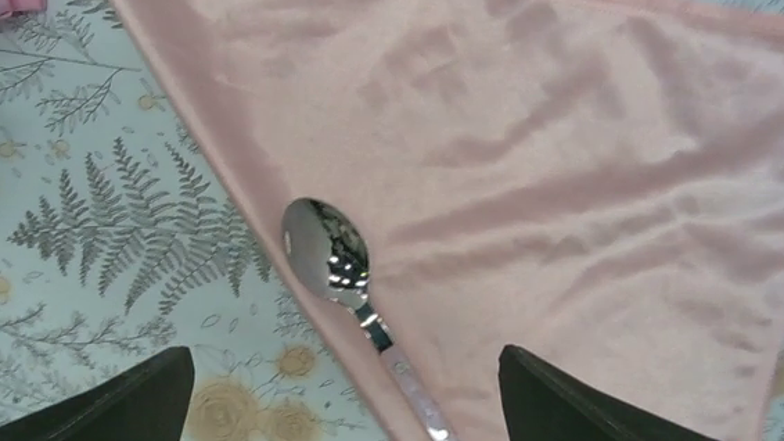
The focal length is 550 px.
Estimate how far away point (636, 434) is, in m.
0.09
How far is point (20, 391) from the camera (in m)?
0.33
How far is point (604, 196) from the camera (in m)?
0.31
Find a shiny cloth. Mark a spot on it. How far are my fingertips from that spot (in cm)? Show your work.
Where the fingertips would meet: pixel (344, 359), depth ≈ 14.9 cm
Shiny cloth: pixel (557, 154), depth ≈ 30.7 cm
Ahead = object depth - fingertip depth = 30.7 - 14.9 = 15.8 cm
Right of the fingertips ≈ 11.9 cm
Down from the fingertips ≈ -9.5 cm
Distance = sqrt(ahead^2 + right^2 + down^2) = sqrt(15.8^2 + 11.9^2 + (-9.5)^2) = 21.9 cm
